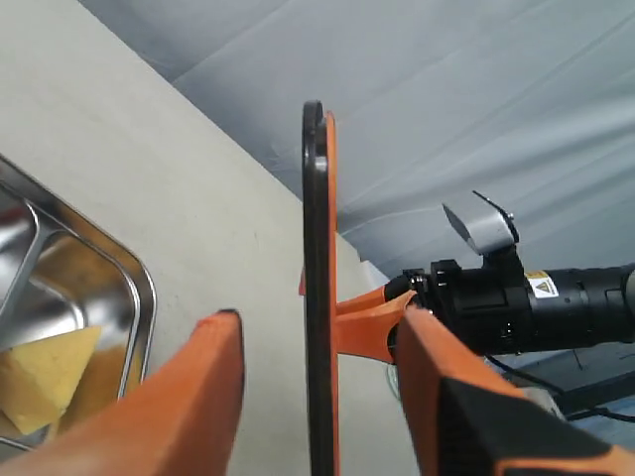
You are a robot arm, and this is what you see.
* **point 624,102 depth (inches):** 37.6
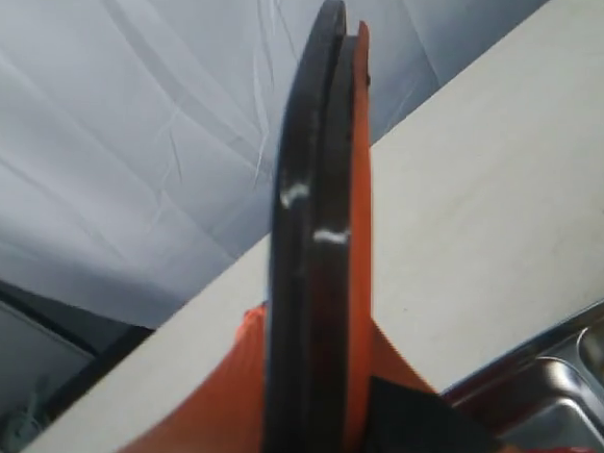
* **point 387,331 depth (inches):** 19.0
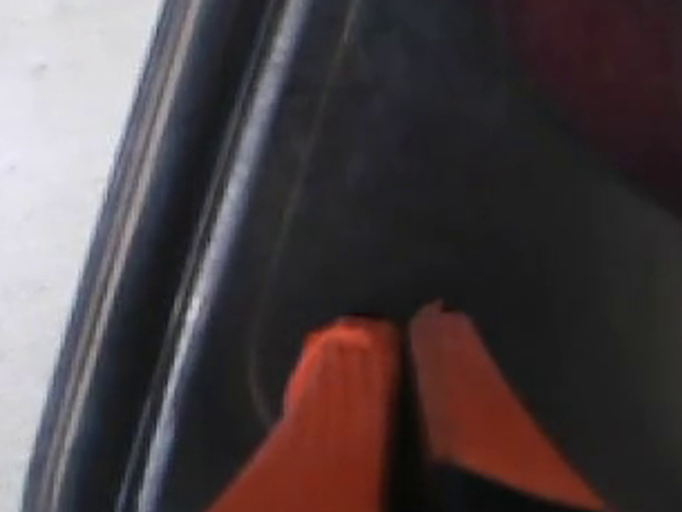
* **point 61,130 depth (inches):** 7.3
